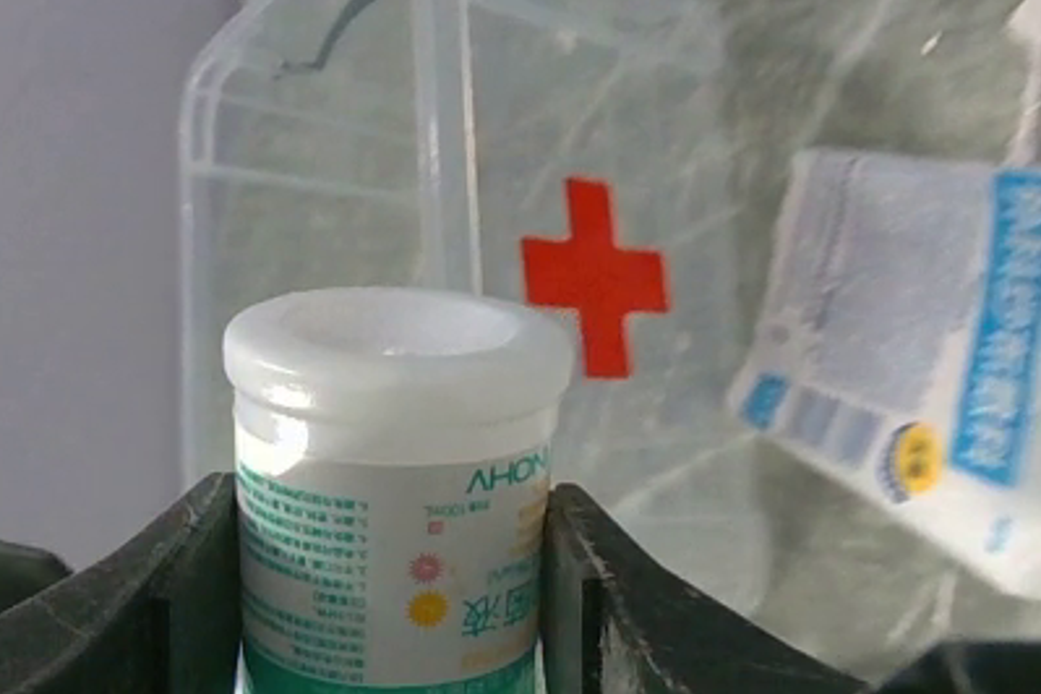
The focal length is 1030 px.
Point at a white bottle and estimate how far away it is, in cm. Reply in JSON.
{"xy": [395, 410], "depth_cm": 11.6}
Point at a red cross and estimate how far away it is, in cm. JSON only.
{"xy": [590, 275], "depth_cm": 28.2}
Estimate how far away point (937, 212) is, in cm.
25.3
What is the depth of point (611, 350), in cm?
28.3
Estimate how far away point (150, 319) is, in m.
0.669
